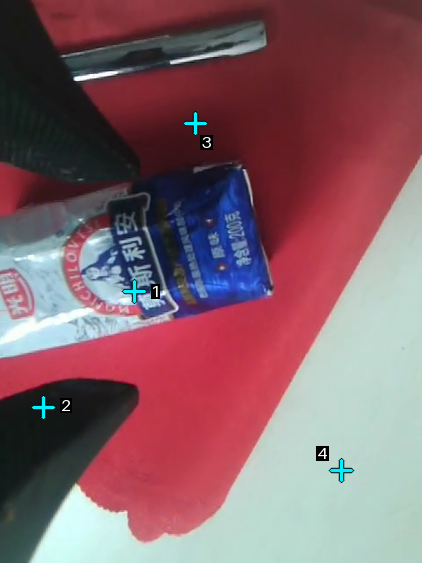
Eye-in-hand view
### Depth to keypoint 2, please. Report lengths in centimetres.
Looking through the camera, keypoint 2 is about 9.9 centimetres away.

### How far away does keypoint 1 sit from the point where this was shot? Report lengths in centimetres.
The image puts keypoint 1 at a depth of 14.2 centimetres.

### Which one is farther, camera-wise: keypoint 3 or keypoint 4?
In terms of distance to the camera, between keypoint 3 and keypoint 4 the larger belongs to keypoint 4.

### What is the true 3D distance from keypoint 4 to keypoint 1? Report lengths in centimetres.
The Euclidean distance from keypoint 4 to keypoint 1 measures 15.4 centimetres.

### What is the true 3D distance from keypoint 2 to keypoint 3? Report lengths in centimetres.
The distance of keypoint 2 from keypoint 3 is about 11.6 centimetres.

